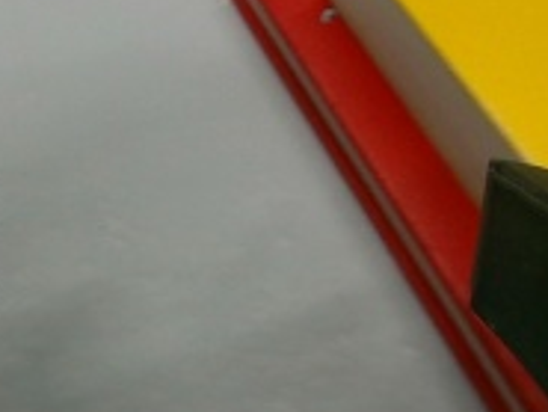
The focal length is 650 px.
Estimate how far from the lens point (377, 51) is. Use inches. 5.4 in.
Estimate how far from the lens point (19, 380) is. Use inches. 4.3 in.
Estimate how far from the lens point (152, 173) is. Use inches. 5.3 in.
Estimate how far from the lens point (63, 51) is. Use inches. 5.7 in.
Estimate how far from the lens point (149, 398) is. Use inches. 4.4 in.
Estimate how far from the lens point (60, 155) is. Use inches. 5.2 in.
